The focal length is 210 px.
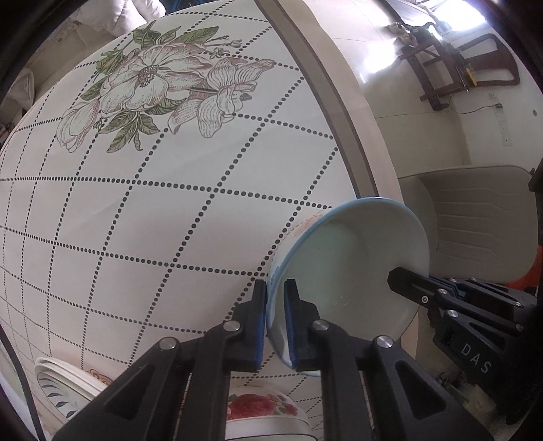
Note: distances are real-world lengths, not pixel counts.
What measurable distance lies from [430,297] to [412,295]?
0.054 feet

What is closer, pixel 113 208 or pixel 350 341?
pixel 350 341

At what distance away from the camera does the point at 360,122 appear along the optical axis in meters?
0.151

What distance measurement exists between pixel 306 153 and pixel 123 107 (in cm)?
14.9

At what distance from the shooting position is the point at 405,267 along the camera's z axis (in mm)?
125

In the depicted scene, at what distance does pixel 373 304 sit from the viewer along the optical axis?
0.145 meters

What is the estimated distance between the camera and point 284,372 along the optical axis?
17.3 cm

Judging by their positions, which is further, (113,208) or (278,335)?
(113,208)

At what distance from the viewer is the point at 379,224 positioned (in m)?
0.126

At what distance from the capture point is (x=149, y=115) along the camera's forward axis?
0.375 feet

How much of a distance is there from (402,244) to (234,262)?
0.389 ft

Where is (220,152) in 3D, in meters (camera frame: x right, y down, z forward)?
(-0.036, -0.054, 0.132)

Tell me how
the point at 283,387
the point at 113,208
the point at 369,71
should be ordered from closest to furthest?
the point at 113,208
the point at 283,387
the point at 369,71

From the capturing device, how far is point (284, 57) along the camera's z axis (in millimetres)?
128

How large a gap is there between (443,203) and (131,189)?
77.2cm

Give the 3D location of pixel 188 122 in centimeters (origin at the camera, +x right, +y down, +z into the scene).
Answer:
(-5.9, -7.5, 12.3)

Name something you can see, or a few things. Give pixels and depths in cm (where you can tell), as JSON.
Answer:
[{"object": "tilted blue-rimmed bowl", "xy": [343, 268], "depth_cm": 15.7}, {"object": "rose bowl", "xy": [265, 410]}]

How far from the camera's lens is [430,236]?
0.561 meters
